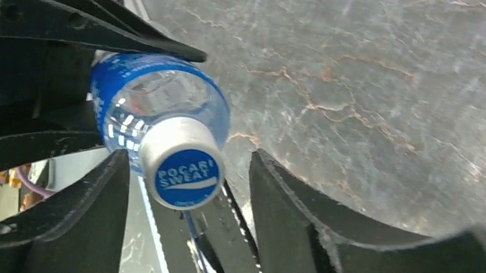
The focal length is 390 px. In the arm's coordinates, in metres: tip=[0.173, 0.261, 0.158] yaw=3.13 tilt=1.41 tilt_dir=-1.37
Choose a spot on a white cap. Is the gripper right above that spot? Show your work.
White cap: pixel (180, 154)
Going straight down, the gripper lands at: (393, 199)
Gap right in the image ≈ 0.007 m (as if seen from straight overhead; perspective puts the point's pixel left of the landing spot)
Gap up in the image ≈ -0.003 m
Image right, in the arm's axes = (cos(yaw), sin(yaw)) = (cos(3.13), sin(3.13)) = (-1.000, 0.012)
Image up, in the arm's axes = (-sin(yaw), cos(yaw)) = (-0.012, -1.000)
Move = gap right × image right + gap up × image up = 0.007 × (-1.000, 0.012) + (-0.003) × (-0.012, -1.000) = (-0.007, 0.003) m
New position = tip + move = (0.173, 0.261) + (-0.007, 0.003) = (0.166, 0.264) m
Distance to move = √((-0.007)² + 0.003²) = 0.008 m
Lined up (within 0.02 m)? 0.008 < 0.02, so yes
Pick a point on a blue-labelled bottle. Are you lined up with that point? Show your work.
Blue-labelled bottle: pixel (162, 110)
Going straight down, the gripper lands at: (393, 199)
Gap right in the image ≈ -0.012 m
Gap up in the image ≈ 0.023 m
Image right, in the arm's axes = (cos(yaw), sin(yaw)) = (cos(3.13), sin(3.13)) = (-1.000, 0.012)
Image up, in the arm's axes = (-sin(yaw), cos(yaw)) = (-0.012, -1.000)
Move = gap right × image right + gap up × image up = -0.012 × (-1.000, 0.012) + 0.023 × (-0.012, -1.000) = (0.012, -0.023) m
New position = tip + move = (0.173, 0.261) + (0.012, -0.023) = (0.185, 0.238) m
Distance to move = √(0.012² + (-0.023)²) = 0.026 m
Lined up (within 0.02 m)? 0.026 ≥ 0.02, so no
